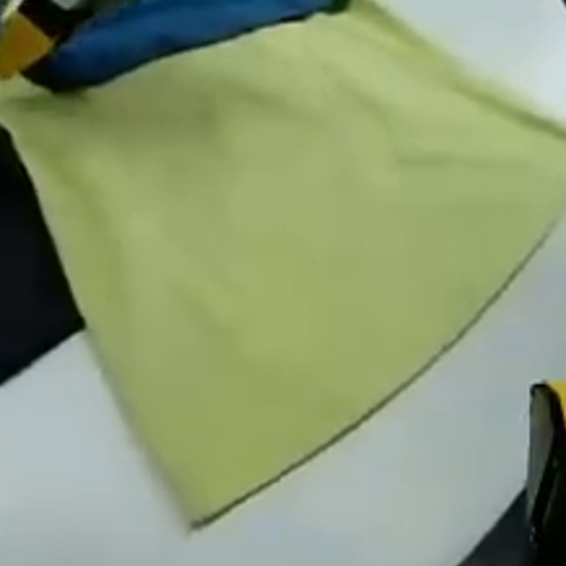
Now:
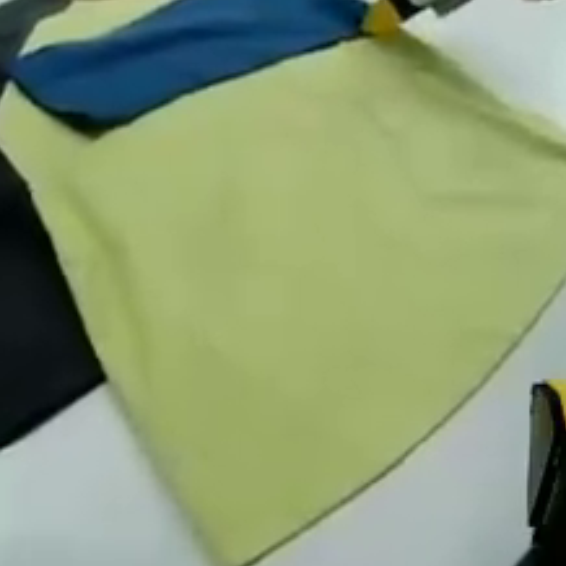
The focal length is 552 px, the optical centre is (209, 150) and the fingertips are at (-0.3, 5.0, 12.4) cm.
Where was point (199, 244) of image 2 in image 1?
[174, 198]
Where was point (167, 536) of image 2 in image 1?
[141, 485]
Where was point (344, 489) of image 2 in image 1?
[319, 437]
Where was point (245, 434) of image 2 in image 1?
[219, 382]
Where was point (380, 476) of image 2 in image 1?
[356, 424]
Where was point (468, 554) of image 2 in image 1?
[447, 509]
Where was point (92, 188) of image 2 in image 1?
[70, 145]
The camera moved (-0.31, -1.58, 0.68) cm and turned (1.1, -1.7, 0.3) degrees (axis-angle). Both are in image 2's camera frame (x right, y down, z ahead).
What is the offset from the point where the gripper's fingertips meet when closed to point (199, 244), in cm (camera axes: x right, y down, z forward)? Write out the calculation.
In image 1: (174, 198)
Lens distortion: small
Corrected for the turn = (174, 198) rotated by (-1.1, 1.7, -0.3) degrees = (191, 209)
Parallax in y = 209 - 244 = -35 px
Pixels from centre = 209 - 150 = 59 px
Depth = (focal length · move down - pixels from centre · move ahead) / parallax = (552 · (-1.58) - 59 · 0.68) / (-35) = (-872.16 - 40.12) / (-35) = -912.28 / (-35) = 26.1 cm
Right of the camera = (x - centre x) · depth / focal length = (199 - 209) · 26.1 / 552 = -0.5 cm
Down from the camera = (y - centre y) · depth / focal length = (244 - 150) · 26.1 / 552 = 4.4 cm
From the fingertips = (right, down, depth) - fingertips = (-0.5, 4.4, 26.1) - (-0.3, 5.0, 12.4) = (-0.2, -0.6, 13.7) cm
Between the fingers? no
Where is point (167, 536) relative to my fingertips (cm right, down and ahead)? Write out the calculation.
In image 1: (141, 485)
Lens distortion: too large to triangulate
Estimated depth ≈ 15.9 cm
Right of the camera ≈ -1.5 cm
Down from the camera ≈ 13.5 cm
From the fingertips = (right, down, depth) - fingertips = (-1.5, 13.5, 15.9) - (-0.3, 5.0, 12.4) = (-1.2, 8.5, 3.5) cm
Between the fingers? no
